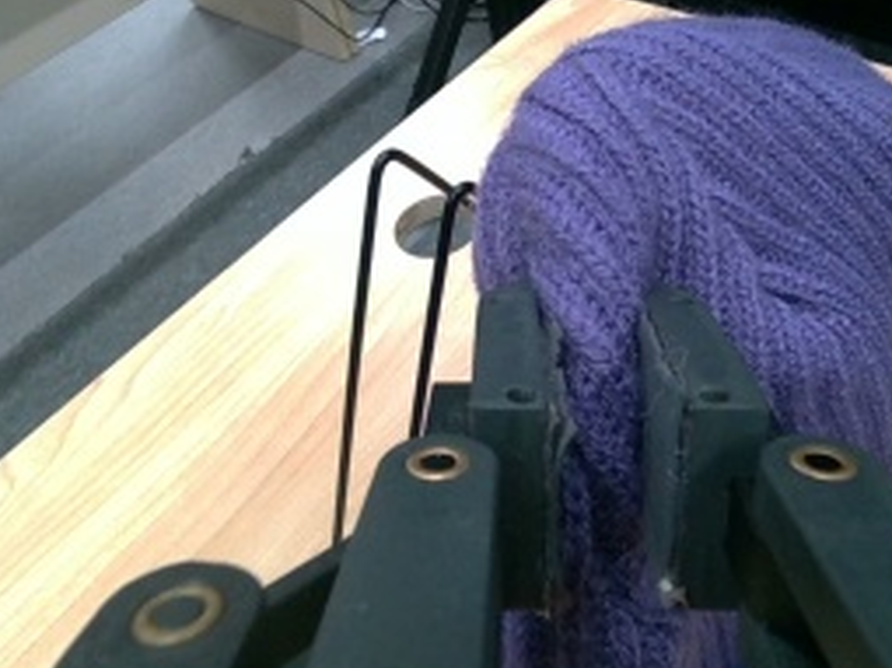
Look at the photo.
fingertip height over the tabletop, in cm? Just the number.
20.7
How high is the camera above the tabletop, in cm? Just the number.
30.0
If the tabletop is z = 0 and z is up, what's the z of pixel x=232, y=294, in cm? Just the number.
0.0
